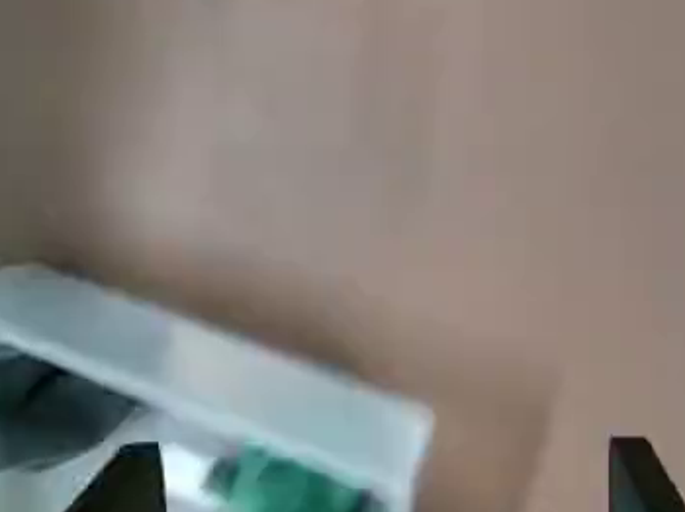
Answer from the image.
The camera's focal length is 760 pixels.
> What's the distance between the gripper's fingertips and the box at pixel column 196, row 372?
32.8 cm
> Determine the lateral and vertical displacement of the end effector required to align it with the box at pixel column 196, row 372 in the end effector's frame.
left 13.4 cm, down 9.4 cm
